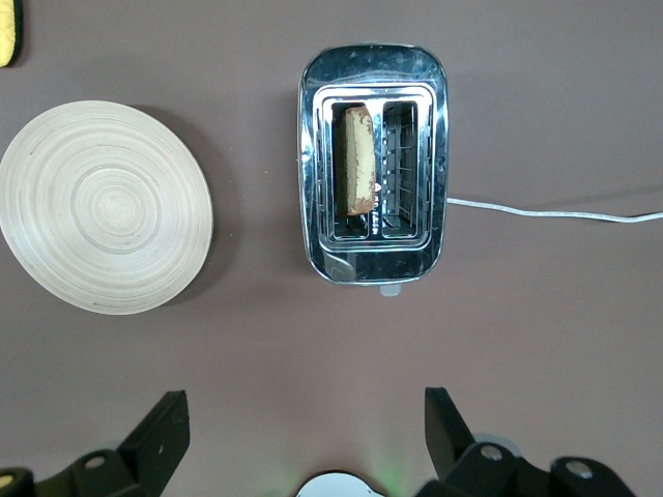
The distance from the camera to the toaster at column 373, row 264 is 43.8 centimetres.
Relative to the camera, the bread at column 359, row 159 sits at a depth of 37.2 centimetres.
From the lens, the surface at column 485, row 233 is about 61.5 centimetres away.
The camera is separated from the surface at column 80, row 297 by 59.7 centimetres.
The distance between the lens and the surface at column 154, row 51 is 54.9 centimetres.
